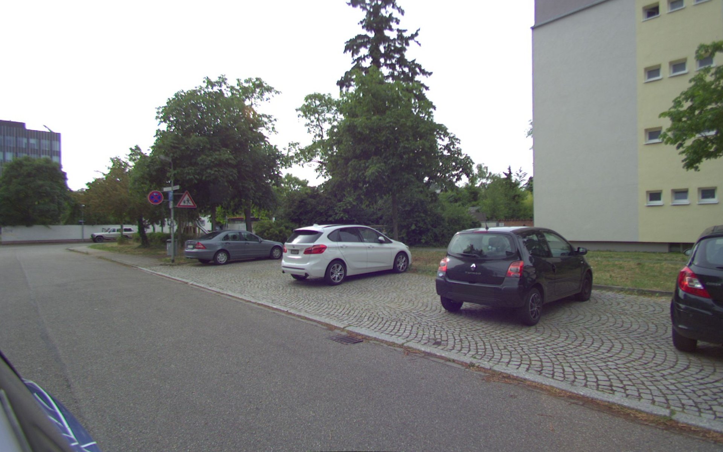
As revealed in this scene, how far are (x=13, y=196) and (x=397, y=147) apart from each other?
49.6 metres

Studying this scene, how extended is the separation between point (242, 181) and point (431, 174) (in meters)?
9.10

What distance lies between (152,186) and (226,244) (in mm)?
5294

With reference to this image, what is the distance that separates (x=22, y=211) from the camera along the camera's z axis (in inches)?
1857

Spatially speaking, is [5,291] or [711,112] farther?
[5,291]

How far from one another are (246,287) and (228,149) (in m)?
9.90

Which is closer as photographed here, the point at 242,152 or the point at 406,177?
the point at 406,177

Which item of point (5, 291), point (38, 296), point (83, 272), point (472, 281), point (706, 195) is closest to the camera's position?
point (472, 281)

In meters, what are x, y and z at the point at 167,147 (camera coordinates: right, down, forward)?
(-8.13, -3.23, 16.21)

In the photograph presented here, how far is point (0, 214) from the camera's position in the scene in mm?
42175

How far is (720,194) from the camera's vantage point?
15.6 m

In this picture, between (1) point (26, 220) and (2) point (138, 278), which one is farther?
(1) point (26, 220)

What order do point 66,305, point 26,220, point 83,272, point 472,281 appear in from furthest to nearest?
point 26,220, point 83,272, point 66,305, point 472,281

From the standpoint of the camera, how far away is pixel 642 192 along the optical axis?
1726 cm

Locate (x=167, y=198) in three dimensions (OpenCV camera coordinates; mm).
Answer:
(-9625, -1300, 19189)

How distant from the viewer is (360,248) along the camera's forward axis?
34.1ft

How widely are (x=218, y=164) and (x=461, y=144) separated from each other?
1018 cm

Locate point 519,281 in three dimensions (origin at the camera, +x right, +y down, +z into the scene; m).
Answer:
(2.35, 0.80, 5.41)

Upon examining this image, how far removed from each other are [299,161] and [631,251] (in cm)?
2006

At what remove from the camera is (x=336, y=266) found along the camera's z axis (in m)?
9.78

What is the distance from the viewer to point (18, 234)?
145 feet

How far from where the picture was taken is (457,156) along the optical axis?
47.1ft

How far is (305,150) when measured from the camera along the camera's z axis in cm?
2856
